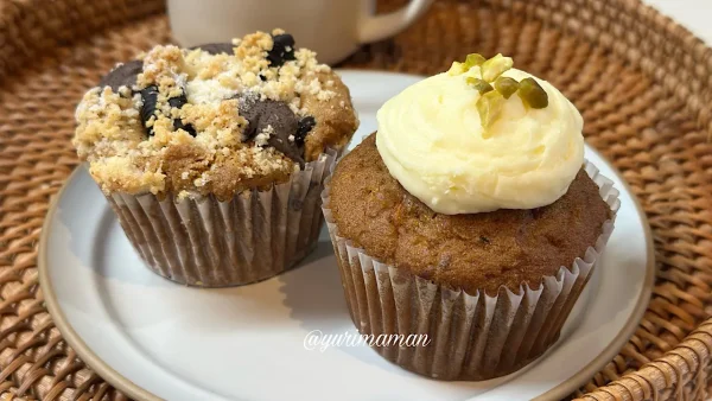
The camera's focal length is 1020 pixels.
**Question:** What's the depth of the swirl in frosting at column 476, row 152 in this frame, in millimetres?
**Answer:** 250 mm

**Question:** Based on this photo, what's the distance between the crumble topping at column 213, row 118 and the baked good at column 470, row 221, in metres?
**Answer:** 0.080 m

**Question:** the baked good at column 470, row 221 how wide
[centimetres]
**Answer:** 7.1 cm

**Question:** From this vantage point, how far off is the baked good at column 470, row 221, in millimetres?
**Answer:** 256 mm

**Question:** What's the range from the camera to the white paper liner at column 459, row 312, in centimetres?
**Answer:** 26.2 cm

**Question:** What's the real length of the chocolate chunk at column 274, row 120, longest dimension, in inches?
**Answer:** 0.9 in

